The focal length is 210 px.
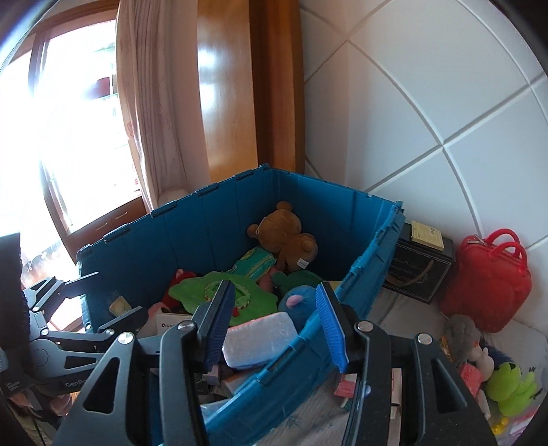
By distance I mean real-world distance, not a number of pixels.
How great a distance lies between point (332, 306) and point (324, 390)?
15.42 inches

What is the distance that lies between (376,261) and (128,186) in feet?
5.38

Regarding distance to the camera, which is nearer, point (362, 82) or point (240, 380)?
point (240, 380)

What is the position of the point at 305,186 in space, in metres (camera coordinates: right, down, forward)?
(0.087, -0.121, 0.550)

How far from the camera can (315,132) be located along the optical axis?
25.32 inches

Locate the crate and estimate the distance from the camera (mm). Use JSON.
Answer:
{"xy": [365, 274], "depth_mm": 242}

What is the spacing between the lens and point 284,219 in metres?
0.56

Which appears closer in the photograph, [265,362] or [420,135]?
[265,362]

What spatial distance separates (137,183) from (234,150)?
1.09 meters

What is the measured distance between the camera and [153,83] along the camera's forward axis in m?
0.91

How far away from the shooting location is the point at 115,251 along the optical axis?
1.113 ft

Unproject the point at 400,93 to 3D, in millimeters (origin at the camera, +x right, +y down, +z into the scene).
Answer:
(352, -381, 405)

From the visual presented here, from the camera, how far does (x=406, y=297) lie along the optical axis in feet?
1.73

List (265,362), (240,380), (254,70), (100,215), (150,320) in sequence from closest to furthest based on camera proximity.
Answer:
(265,362)
(240,380)
(150,320)
(254,70)
(100,215)

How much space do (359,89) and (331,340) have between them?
0.65 metres

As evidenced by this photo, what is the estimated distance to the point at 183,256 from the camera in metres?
0.47

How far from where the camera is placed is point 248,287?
0.44 m

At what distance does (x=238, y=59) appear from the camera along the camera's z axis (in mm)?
502
